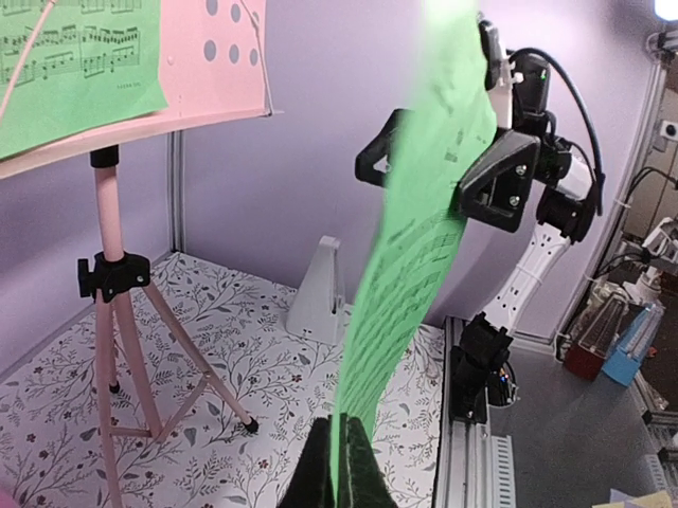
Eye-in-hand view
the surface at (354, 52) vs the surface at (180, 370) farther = The surface at (354, 52).
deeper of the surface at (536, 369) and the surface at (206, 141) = The surface at (206, 141).
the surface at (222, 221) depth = 88.3 centimeters.
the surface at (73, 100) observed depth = 15.3 centimeters.
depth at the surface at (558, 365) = 69.8 centimeters.
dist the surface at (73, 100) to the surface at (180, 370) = 50.9 centimeters.
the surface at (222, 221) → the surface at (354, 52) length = 51.3 centimeters.
